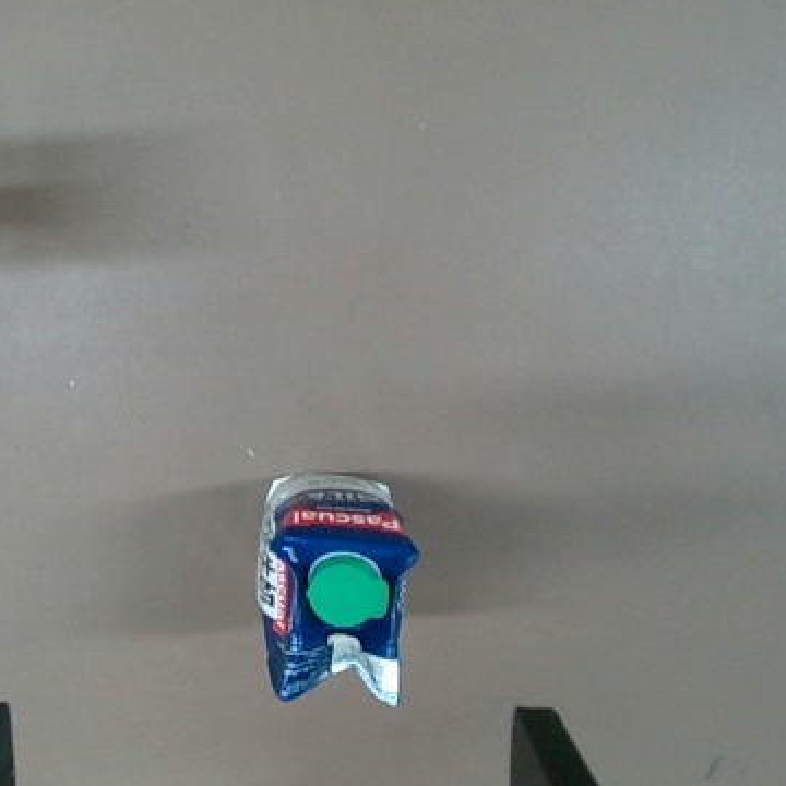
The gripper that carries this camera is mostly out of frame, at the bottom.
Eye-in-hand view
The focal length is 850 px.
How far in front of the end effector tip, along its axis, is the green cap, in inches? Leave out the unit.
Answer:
8.1
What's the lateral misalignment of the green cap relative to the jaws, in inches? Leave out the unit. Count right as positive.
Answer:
1.0
